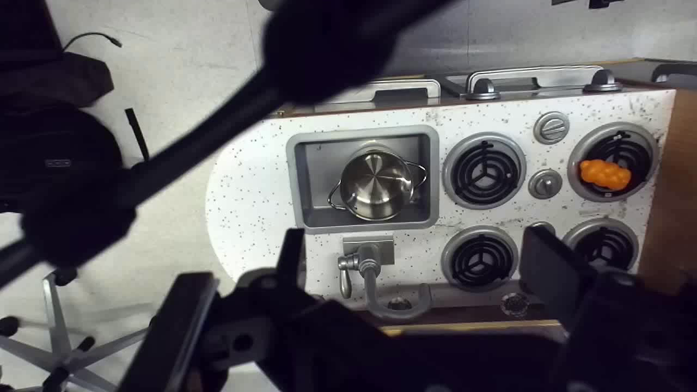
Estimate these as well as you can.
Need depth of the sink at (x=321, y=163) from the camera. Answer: Roughly 72.9 cm
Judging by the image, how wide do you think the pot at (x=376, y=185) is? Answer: Roughly 12.8 cm
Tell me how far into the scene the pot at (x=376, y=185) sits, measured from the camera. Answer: Roughly 70.6 cm
